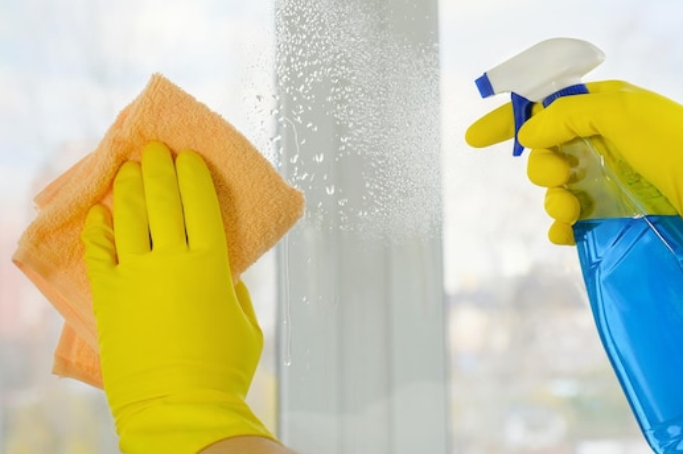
the white spray nozzle at pixel (x=539, y=74) len (inches):
3.4
the spray bottle trigger at pixel (x=521, y=116) max extent (inches):
1.7
the white spray nozzle at pixel (x=539, y=74) z distance from camera (inches):
42.8
